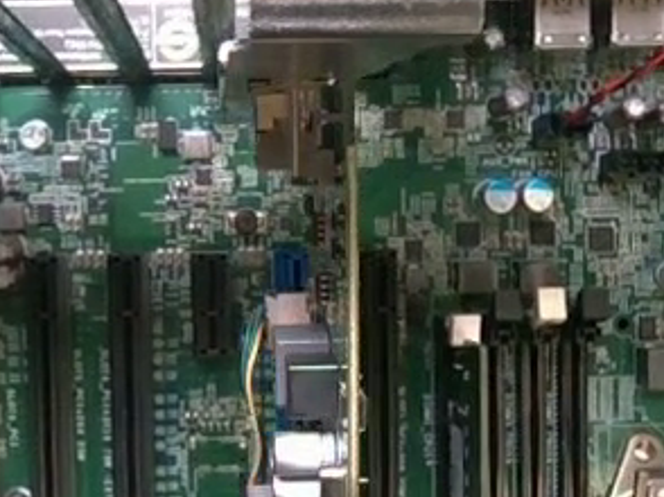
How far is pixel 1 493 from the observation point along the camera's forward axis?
21.6 centimetres

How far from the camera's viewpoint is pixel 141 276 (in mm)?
214

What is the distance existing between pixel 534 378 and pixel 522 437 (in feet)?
0.048

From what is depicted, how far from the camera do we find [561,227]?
0.232 meters

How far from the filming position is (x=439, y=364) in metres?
0.228

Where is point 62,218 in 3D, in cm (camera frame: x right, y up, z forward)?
(-6.8, 0.8, 21.8)

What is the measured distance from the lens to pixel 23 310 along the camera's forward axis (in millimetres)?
215

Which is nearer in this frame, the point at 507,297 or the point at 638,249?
the point at 507,297

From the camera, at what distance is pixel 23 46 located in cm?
18.2

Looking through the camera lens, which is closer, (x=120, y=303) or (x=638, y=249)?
(x=120, y=303)

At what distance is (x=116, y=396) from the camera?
217 millimetres

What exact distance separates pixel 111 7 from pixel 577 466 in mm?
157

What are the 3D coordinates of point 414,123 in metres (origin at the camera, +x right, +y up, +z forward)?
(0.020, 0.031, 0.228)

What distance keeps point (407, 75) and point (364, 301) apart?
2.27 inches

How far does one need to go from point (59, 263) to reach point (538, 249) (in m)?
0.120

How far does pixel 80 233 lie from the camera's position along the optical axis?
219mm

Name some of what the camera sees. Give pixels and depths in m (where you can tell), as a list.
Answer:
- gpu (292, 389)
- motherboard (154, 136): 0.221 m
